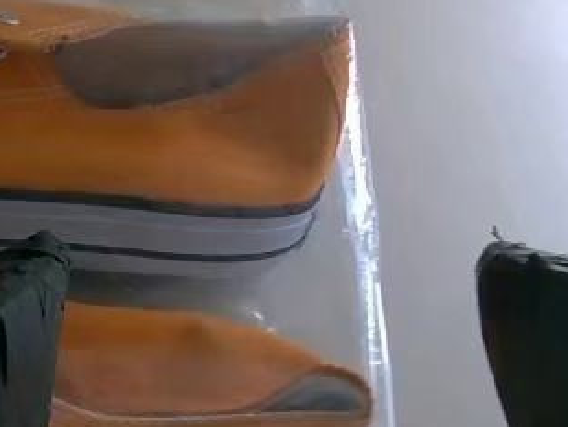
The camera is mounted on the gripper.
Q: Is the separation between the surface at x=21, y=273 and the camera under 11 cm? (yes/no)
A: Yes.
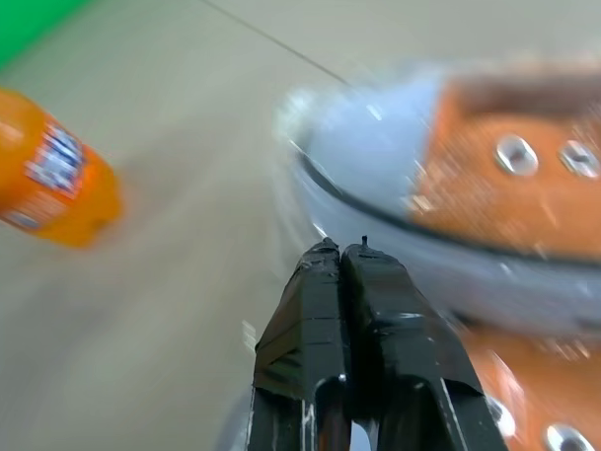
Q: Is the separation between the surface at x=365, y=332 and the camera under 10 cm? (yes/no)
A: Yes.
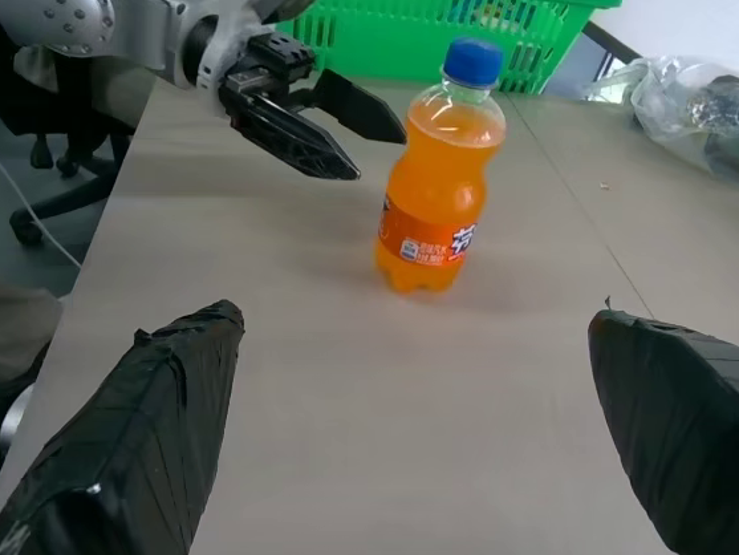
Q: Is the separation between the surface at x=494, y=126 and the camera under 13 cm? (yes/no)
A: No.
